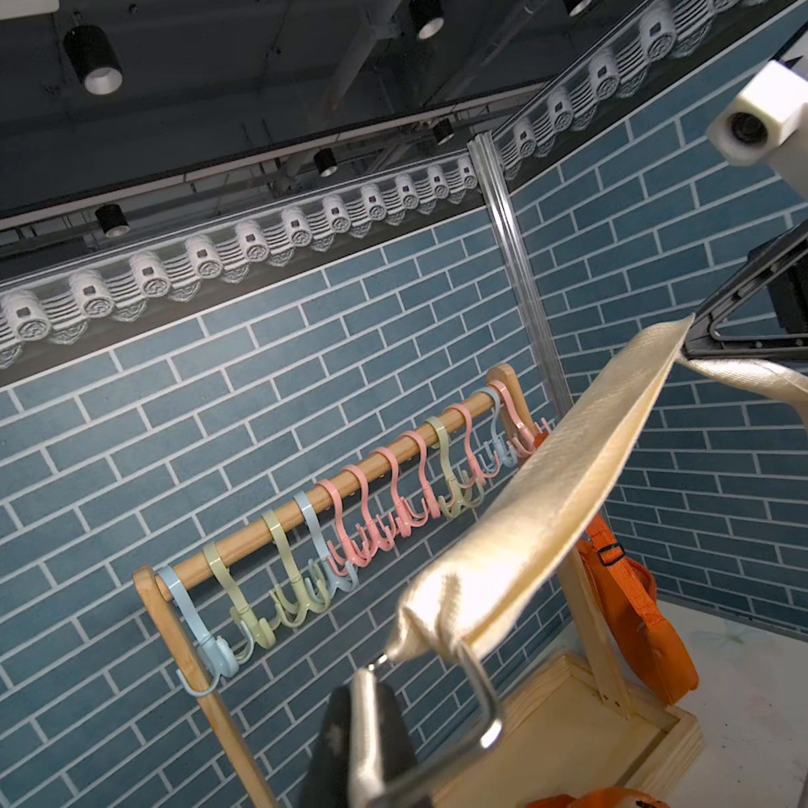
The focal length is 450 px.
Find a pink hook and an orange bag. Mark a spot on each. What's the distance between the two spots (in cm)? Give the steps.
Pink hook: pixel (399, 500), depth ≈ 60.5 cm
Orange bag: pixel (646, 637), depth ≈ 60.3 cm
Difference across the image ≈ 37.0 cm
Depth difference = 60.5 − 60.3 = 0.2 cm
Straight-line distance = √(difference across the image² + depth difference²) = √(37.0² + 0.2²) = 37.0 cm
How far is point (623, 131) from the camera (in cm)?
70.4
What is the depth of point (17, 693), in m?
0.570
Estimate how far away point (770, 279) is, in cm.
21.5
